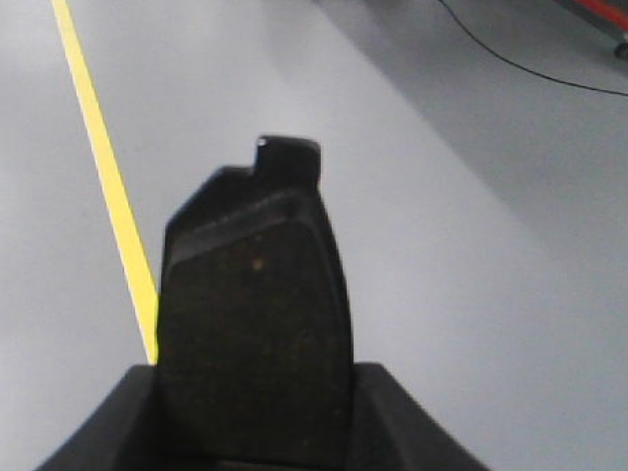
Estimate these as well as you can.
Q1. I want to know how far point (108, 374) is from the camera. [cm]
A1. 131.6

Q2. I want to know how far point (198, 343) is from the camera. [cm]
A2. 11.6

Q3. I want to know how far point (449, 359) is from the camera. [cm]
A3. 144.4

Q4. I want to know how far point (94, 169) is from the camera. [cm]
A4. 183.6

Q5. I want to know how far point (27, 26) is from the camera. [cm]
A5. 251.6

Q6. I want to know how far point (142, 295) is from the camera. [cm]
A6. 148.7

